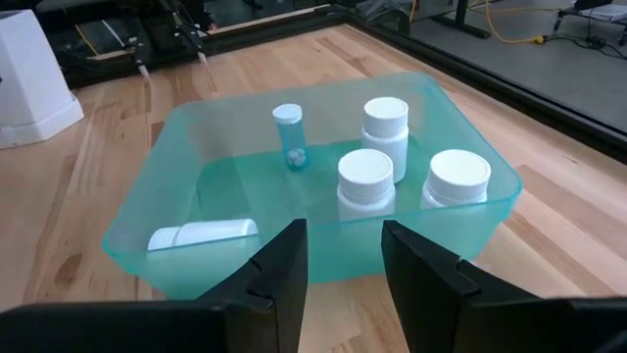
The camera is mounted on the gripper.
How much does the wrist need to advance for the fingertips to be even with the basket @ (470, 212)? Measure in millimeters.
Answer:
63 millimeters from the fingertips.
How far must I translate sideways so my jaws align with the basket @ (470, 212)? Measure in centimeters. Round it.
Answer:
Roughly 7 centimeters to the right for the basket @ (470, 212).
